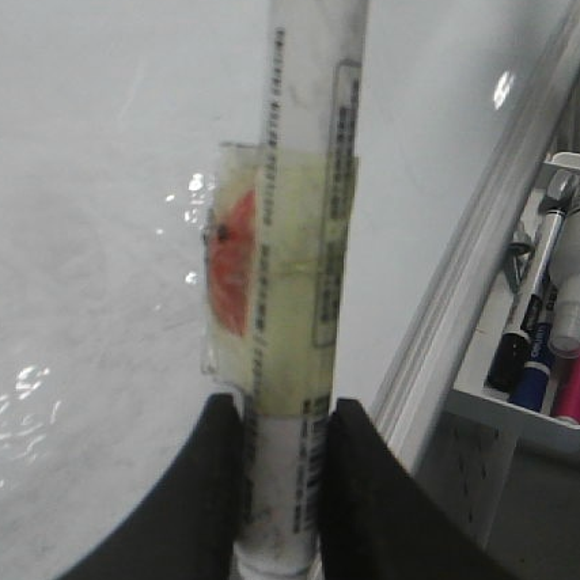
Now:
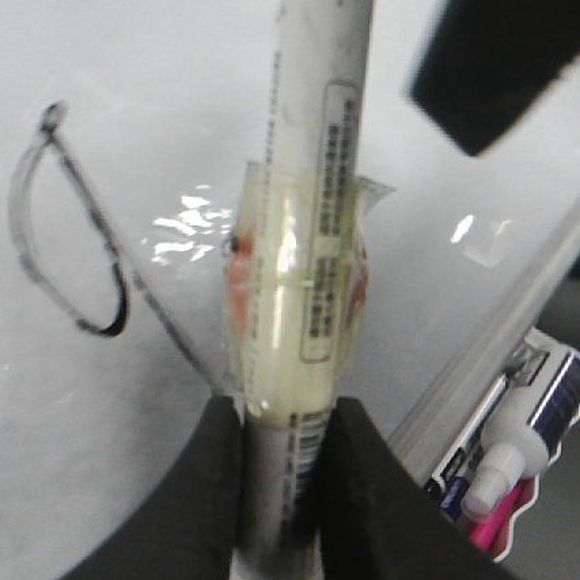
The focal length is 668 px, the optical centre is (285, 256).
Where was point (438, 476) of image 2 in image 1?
[517, 330]
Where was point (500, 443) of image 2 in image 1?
[571, 276]
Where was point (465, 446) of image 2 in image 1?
[538, 291]
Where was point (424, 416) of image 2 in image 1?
[456, 269]
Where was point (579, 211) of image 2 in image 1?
[571, 10]
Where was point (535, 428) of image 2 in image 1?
out of view
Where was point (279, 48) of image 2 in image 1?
moved
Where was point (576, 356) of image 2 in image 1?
out of view
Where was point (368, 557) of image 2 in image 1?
on the gripper
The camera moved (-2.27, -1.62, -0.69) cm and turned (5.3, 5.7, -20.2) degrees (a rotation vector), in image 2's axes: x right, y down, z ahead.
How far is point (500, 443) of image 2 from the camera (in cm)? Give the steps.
Match in image 1: (571, 276)
Lens distortion: small
Corrected for the turn = (571, 276) rotated by (-5.3, -5.7, 20.2) degrees = (466, 420)
Disparity in x = 466 - 500 = -34 px
Pixels from centre = 466 - 285 = 181 px
Depth = (focal length * move right - pixels from centre * move ahead) / disparity = (668 * (-2.27) - 181 * (-0.69)) / (-34) = (-1516.36 - (-124.89)) / (-34) = -1391.47 / (-34) = 40.9 cm
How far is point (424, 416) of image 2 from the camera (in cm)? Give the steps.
Match in image 1: (456, 269)
Lens distortion: small
Corrected for the turn = (456, 269) rotated by (-5.3, -5.7, 20.2) degrees = (364, 375)
Disparity in x = 364 - 424 = -60 px
Pixels from centre = 364 - 285 = 79 px
Depth = (focal length * move right - pixels from centre * move ahead) / disparity = (668 * (-2.27) - 79 * (-0.69)) / (-60) = (-1516.36 - (-54.51)) / (-60) = -1461.85 / (-60) = 24.4 cm
